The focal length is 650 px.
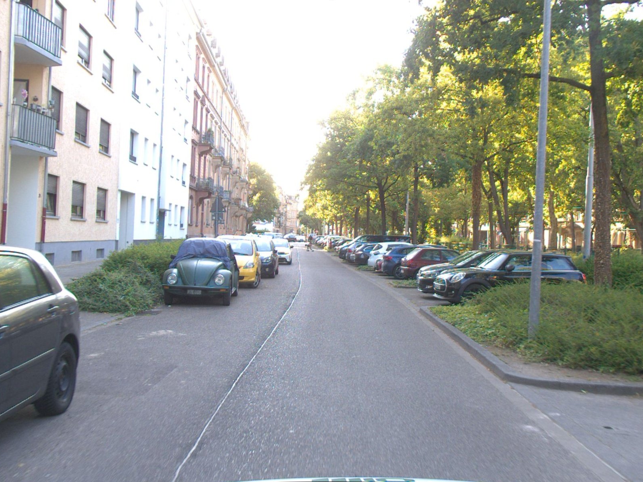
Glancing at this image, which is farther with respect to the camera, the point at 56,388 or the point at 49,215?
the point at 49,215

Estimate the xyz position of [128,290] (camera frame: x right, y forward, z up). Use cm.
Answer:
(-409, 1382, -99)

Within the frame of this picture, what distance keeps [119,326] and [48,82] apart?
1225 cm

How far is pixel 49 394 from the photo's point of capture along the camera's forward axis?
550 cm

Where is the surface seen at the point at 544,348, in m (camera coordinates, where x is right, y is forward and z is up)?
(2.96, 8.57, -1.35)

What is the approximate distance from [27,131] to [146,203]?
55.7 feet

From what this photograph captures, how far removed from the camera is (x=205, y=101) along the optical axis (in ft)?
186

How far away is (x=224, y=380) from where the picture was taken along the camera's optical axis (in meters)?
7.18

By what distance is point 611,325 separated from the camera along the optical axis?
8.79 metres

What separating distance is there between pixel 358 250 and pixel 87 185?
17.7 metres

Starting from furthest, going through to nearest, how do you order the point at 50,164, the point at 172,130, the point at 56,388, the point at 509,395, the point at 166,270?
the point at 172,130 > the point at 50,164 > the point at 166,270 > the point at 509,395 > the point at 56,388

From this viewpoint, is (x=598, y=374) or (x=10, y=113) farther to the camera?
(x=10, y=113)

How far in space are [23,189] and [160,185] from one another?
59.1 feet

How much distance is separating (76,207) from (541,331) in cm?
1991

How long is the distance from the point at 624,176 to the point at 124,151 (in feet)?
80.3

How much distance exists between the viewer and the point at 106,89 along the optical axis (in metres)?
27.3

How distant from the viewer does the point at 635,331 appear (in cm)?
845

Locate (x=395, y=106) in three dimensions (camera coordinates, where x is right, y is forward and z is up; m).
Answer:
(2.65, 23.19, 4.59)

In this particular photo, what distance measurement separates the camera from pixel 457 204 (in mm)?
60985

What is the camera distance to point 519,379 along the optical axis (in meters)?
7.20

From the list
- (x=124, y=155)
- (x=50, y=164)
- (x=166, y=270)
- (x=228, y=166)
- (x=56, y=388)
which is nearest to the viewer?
(x=56, y=388)

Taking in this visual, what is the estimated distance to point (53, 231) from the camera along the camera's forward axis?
21.6m

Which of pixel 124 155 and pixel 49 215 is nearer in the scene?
pixel 49 215
